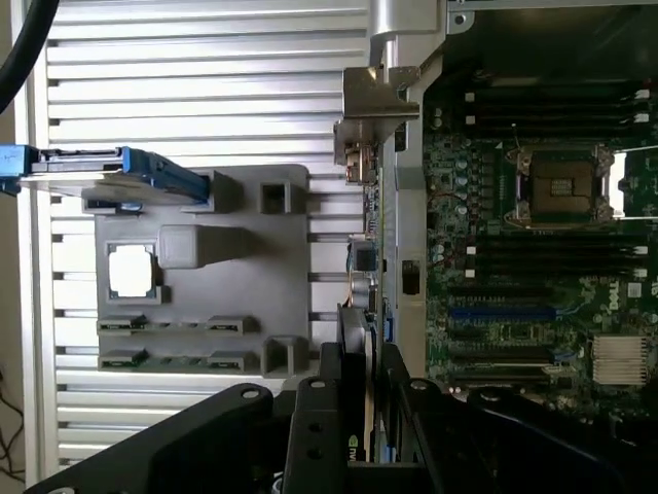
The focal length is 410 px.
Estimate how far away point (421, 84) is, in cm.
23.8
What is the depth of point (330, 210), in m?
0.404
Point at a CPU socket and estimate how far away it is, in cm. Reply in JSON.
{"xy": [562, 180], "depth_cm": 36.5}
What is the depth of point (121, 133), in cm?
41.3
